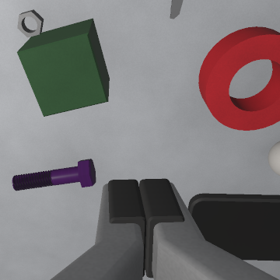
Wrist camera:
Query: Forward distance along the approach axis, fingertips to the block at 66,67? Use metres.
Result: Roughly 0.079 metres ahead of the tips.
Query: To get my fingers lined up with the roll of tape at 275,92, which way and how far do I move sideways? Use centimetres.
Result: About 9.4 centimetres right, I think.
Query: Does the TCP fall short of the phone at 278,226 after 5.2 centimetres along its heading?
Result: Yes.
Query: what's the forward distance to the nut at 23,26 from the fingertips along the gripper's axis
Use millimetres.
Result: 111 millimetres along the approach axis.
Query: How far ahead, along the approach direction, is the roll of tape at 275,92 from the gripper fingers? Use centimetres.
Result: Roughly 10.2 centimetres ahead of the tips.
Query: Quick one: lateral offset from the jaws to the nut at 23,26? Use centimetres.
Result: 5.6 centimetres left, more or less.
